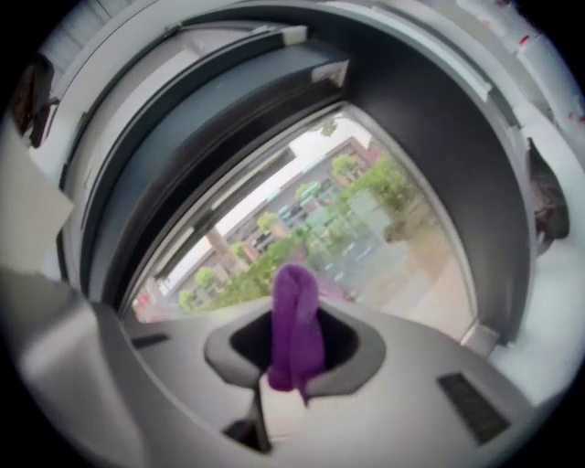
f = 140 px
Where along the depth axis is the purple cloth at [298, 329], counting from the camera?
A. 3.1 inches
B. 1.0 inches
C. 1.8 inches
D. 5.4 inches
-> A
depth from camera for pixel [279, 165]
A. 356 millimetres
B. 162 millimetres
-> B
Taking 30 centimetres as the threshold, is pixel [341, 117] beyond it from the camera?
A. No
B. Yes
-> A
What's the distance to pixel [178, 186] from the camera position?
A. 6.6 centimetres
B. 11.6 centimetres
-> B
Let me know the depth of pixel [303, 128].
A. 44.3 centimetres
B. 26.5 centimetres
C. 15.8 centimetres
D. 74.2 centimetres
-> C
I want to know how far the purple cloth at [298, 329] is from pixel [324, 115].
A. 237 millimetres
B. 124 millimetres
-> A
